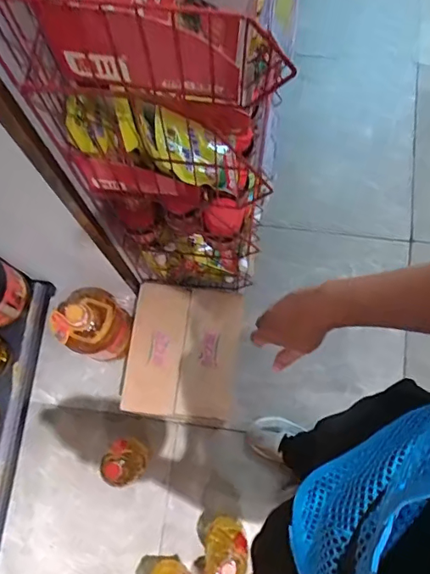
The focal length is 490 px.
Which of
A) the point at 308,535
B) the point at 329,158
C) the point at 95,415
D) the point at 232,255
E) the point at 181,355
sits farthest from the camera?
the point at 329,158

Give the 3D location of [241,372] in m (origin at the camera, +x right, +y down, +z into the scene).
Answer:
(0.071, 0.234, 1.323)

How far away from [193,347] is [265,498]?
0.465 metres

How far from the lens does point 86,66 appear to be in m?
0.476

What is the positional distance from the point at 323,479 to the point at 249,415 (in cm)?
82.4

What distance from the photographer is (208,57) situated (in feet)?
1.442

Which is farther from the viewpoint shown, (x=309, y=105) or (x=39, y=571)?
(x=309, y=105)

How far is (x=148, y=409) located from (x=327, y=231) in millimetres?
746

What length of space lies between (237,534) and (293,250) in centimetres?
82.1

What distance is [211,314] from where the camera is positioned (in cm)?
126.0

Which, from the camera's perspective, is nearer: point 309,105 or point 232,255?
point 232,255

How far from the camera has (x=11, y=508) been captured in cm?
130.5

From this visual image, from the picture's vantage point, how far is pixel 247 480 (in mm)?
1321

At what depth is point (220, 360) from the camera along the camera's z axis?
1.302 meters

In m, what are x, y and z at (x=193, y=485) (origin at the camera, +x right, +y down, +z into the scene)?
(-0.059, 0.546, 1.324)

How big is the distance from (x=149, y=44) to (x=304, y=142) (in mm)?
1241

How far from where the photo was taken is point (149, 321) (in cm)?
124.1

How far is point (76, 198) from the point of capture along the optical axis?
754mm

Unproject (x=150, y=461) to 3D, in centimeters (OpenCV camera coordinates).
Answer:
(-17.9, 48.7, 133.8)

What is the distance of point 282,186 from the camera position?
4.904 feet

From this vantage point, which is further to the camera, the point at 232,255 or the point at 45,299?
the point at 45,299

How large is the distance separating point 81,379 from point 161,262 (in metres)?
0.485

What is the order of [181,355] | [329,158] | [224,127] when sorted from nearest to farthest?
[224,127], [181,355], [329,158]
